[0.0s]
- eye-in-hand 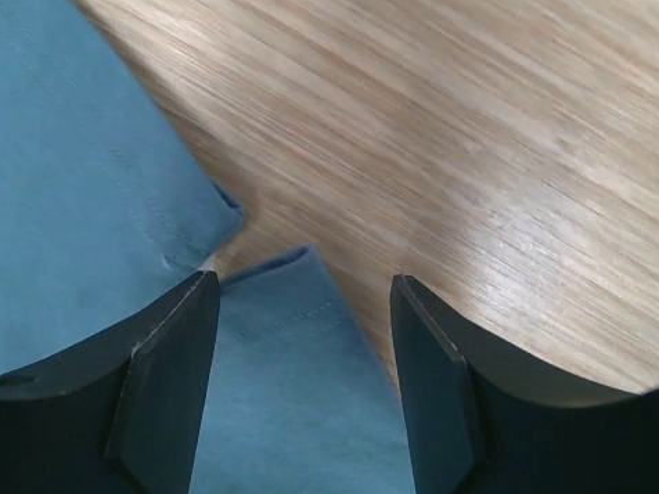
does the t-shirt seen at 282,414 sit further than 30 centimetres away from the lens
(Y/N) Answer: N.
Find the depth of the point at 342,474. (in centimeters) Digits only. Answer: 18
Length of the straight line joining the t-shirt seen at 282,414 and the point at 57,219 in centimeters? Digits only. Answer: 9
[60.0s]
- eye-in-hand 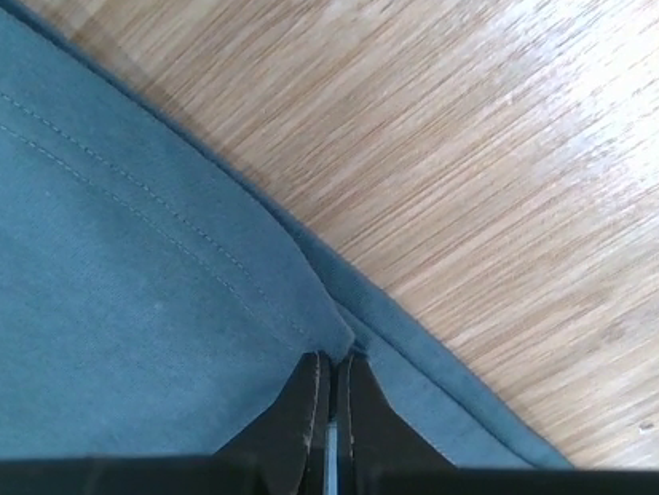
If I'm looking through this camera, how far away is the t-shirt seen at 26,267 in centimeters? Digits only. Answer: 16
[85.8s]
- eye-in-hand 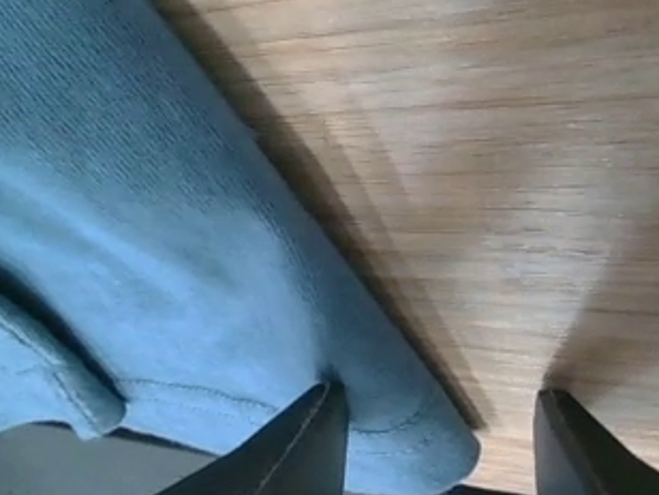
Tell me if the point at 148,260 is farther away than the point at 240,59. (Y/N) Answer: Y.
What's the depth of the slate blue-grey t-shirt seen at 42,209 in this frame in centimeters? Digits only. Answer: 15
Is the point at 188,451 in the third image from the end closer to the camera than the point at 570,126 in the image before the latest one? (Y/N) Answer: Y.
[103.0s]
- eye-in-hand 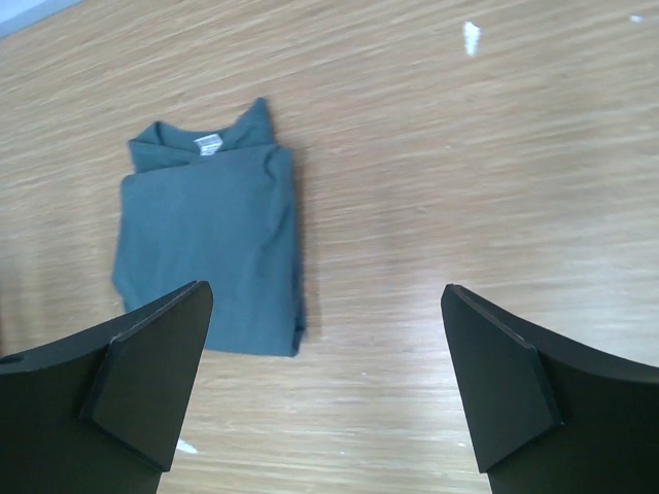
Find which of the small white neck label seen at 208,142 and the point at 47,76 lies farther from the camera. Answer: point at 47,76
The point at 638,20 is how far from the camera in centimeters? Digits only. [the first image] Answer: 13
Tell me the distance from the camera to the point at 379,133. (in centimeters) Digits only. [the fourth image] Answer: 37
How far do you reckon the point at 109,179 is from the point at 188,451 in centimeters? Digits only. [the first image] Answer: 8
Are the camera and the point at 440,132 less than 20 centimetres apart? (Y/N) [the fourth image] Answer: N.
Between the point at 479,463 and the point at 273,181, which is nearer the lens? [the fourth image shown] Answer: point at 479,463
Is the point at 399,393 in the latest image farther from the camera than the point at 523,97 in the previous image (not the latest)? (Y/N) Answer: Y.
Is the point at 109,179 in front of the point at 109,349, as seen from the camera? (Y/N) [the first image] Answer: N.
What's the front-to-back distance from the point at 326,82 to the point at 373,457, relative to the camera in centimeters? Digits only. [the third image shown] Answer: 4
